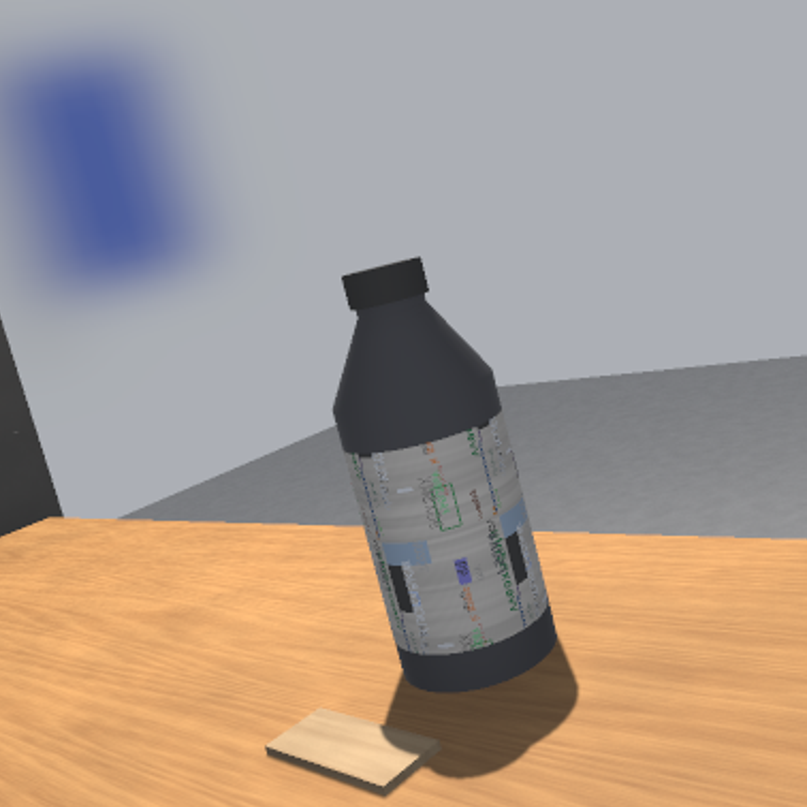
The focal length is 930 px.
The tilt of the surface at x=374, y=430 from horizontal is 90 degrees.
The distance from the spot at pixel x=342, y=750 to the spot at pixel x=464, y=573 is 70 mm.
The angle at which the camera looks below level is 9 degrees.
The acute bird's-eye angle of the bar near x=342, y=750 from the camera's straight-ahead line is 42 degrees.
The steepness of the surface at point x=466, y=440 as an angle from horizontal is 90 degrees.
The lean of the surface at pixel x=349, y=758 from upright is 90 degrees.
